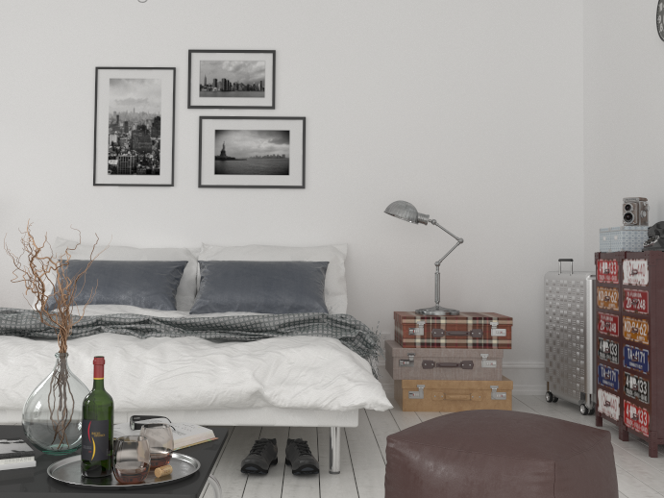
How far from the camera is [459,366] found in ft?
16.4

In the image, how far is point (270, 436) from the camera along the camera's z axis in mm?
4241

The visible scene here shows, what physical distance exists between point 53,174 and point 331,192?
1.89 m

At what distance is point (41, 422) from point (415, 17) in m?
4.23

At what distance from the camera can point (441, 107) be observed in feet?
18.9

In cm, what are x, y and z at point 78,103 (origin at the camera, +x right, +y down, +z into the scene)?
(-172, -99, 570)

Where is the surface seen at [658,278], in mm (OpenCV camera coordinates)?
(1489, 132, 3957)

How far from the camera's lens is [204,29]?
5733 mm

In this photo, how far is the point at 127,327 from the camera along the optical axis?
3.84 metres

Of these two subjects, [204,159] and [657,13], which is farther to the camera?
[204,159]

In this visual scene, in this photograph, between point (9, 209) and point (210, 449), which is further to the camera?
point (9, 209)

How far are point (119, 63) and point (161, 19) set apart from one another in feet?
1.37

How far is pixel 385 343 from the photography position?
5.44 metres

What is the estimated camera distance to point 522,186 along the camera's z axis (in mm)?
5776

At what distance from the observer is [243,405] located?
133 inches

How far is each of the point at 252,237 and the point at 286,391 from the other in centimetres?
249

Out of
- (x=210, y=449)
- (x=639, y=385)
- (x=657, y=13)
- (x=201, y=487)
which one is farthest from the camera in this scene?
(x=657, y=13)

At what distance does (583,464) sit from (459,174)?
3595mm

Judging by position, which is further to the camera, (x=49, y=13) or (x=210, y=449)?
(x=49, y=13)

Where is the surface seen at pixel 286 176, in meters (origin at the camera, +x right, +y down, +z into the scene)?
(-0.31, -0.49, 5.73)

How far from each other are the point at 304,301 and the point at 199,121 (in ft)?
5.04

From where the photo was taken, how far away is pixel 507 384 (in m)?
5.04

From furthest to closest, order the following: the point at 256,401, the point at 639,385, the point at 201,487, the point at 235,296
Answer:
1. the point at 235,296
2. the point at 639,385
3. the point at 256,401
4. the point at 201,487
